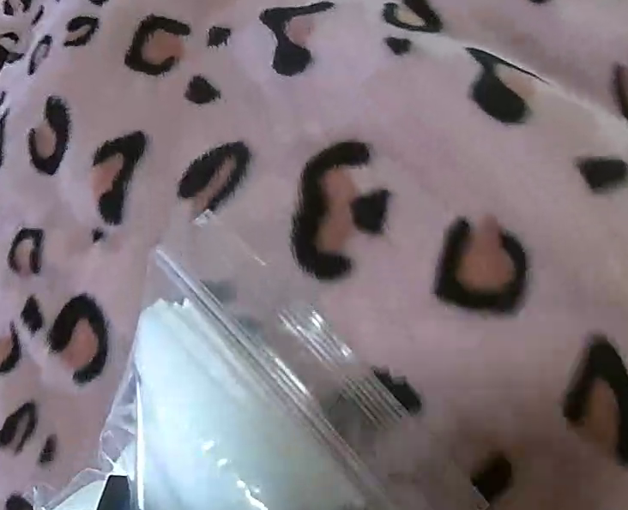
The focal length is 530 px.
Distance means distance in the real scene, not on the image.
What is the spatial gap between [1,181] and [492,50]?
0.763 ft

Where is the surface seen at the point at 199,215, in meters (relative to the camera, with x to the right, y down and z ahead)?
(-0.042, -0.015, 0.193)

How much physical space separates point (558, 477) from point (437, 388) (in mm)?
46

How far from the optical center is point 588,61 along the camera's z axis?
157 mm

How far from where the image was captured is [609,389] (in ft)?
0.425

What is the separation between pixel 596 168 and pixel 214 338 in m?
0.119

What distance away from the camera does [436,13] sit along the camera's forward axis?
0.185m

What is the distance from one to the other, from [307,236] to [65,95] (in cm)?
13.5

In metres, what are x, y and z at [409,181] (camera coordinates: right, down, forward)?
(0.031, -0.024, 0.166)

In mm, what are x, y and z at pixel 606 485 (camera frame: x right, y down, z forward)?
(87, 58, 123)

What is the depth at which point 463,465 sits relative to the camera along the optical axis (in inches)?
5.57

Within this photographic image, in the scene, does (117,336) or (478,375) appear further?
(117,336)

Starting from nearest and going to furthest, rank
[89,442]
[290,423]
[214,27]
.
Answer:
[290,423] < [89,442] < [214,27]

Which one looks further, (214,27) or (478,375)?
(214,27)

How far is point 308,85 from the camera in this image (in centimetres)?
18.8

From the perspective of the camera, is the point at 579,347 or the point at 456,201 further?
the point at 456,201

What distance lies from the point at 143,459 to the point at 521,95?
15.0 centimetres

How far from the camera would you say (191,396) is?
10.3 centimetres

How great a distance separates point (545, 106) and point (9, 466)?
0.260 meters

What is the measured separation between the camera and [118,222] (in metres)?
0.205

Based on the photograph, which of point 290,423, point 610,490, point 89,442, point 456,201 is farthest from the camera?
point 89,442

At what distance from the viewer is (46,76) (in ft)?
0.731

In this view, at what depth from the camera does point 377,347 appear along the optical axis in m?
0.160
